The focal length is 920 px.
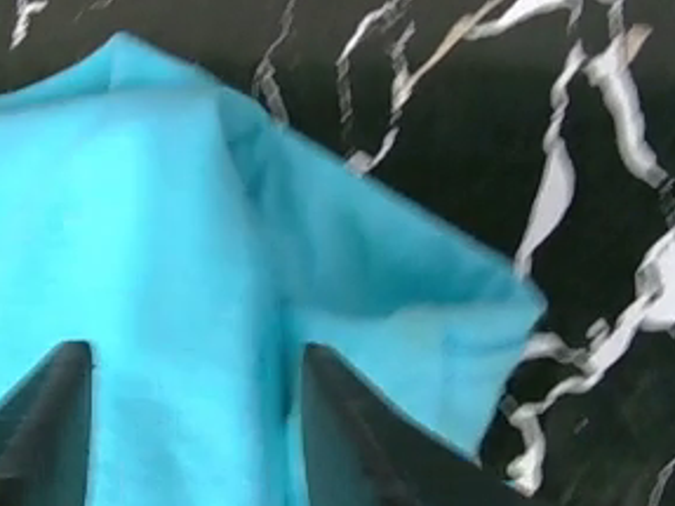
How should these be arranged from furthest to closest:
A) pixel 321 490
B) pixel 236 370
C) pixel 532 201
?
pixel 532 201 > pixel 236 370 > pixel 321 490

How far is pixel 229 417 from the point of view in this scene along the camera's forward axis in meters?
0.186

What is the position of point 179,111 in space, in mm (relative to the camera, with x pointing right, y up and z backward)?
(-33, 29, -187)

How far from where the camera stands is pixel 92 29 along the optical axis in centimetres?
21.7

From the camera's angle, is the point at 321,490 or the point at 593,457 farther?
the point at 593,457

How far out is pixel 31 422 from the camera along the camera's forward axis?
103 millimetres

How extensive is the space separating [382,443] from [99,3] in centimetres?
15.4

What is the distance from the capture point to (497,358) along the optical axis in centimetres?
18.4

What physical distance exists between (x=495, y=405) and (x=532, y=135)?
2.33 inches

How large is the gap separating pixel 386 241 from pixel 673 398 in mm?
68

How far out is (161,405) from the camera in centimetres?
18.8

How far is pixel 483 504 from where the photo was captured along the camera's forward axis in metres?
0.086

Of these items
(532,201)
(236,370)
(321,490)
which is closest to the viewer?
(321,490)

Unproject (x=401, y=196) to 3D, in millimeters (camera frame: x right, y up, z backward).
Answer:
(14, 13, -209)

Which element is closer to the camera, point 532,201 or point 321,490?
point 321,490

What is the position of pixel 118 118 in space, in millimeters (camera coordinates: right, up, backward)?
(-46, 28, -189)

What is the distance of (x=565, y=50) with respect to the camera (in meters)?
0.205

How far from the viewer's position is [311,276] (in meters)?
0.199

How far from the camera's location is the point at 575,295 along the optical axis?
20.5 centimetres

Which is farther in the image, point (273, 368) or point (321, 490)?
point (273, 368)

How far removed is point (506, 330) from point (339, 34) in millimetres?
77

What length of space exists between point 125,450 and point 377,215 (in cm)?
7.4

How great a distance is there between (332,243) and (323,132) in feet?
0.087
